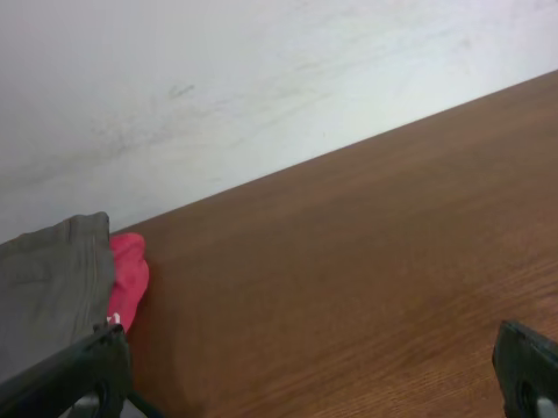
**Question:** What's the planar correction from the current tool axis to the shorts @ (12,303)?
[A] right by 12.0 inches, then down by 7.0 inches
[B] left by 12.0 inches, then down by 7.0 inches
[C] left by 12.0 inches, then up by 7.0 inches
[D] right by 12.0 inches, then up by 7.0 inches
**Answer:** B

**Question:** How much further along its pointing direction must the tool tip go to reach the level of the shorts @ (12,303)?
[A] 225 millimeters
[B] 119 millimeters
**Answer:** A

